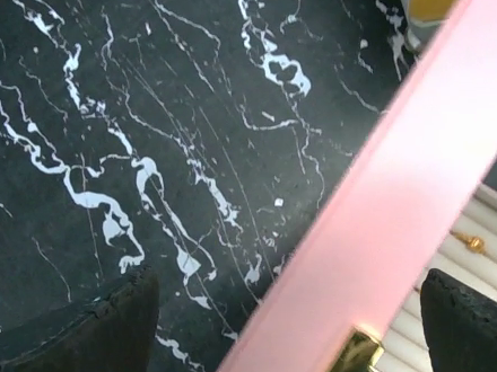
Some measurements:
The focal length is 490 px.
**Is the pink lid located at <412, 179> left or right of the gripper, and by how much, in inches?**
1.2 inches to the right.

